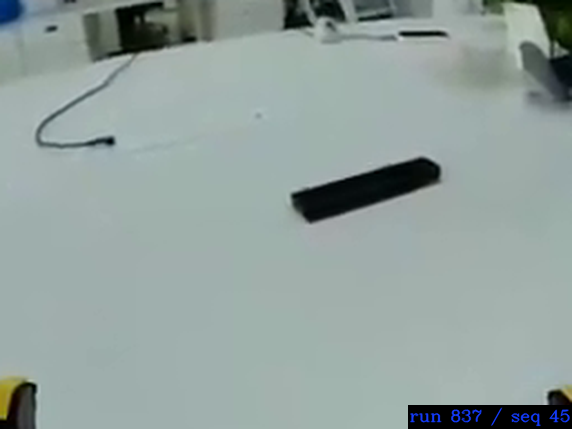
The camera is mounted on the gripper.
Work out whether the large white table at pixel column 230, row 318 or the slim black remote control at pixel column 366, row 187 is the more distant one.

the slim black remote control

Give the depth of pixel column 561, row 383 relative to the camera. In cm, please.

23.3 centimeters

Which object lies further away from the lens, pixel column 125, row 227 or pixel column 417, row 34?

pixel column 417, row 34

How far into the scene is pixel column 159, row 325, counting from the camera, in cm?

31.1 centimeters

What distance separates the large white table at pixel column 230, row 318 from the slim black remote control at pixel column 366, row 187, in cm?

18.7 centimeters

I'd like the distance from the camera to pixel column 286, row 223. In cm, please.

40.9 centimeters

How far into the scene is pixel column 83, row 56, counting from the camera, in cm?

242.8 centimeters

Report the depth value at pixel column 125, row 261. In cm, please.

37.4 centimeters

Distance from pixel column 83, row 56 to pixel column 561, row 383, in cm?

275.8 centimeters

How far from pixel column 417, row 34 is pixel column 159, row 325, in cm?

93.5 centimeters

